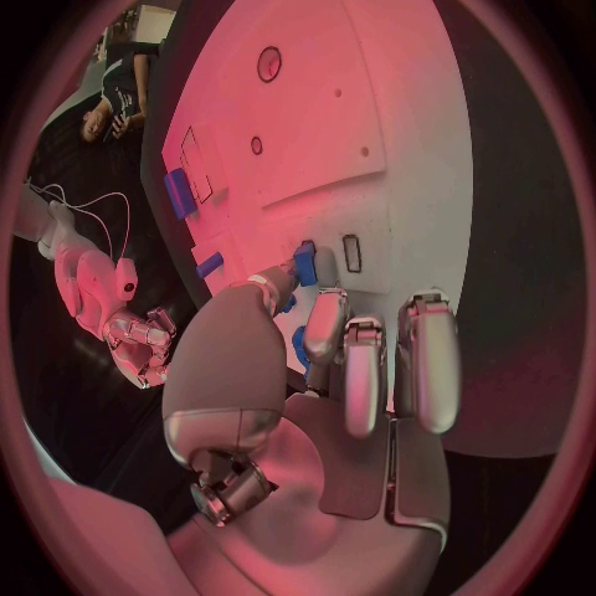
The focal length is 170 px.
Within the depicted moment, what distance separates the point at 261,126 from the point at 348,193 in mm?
77

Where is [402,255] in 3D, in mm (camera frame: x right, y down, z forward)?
(69, -24, 100)

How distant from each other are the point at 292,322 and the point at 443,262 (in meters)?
0.177

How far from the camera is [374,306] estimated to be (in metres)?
0.135

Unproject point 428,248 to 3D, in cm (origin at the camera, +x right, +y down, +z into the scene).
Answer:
(8.2, -2.5, 8.7)

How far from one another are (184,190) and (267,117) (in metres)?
0.174

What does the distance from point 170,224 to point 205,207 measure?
0.809 feet

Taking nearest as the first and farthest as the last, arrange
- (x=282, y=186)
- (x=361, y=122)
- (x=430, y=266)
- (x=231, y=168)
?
(x=361, y=122), (x=430, y=266), (x=282, y=186), (x=231, y=168)

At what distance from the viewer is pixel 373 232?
10.0 centimetres

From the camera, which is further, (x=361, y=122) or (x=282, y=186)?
(x=282, y=186)

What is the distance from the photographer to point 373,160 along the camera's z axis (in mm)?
78

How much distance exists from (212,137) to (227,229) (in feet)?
0.305

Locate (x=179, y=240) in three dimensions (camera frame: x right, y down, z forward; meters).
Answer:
(-0.301, -0.118, 0.353)

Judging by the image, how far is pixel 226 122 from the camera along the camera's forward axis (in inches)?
4.51

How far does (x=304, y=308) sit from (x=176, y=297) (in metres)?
1.172

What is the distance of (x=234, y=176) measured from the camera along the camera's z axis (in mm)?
150

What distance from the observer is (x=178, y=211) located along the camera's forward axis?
198 mm

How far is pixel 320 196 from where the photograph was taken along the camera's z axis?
114mm

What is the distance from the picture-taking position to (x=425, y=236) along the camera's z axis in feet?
0.281

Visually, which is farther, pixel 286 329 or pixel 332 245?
pixel 286 329

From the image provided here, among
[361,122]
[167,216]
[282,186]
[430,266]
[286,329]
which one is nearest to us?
[361,122]

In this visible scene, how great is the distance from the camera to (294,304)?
0.200 m

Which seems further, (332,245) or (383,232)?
(332,245)
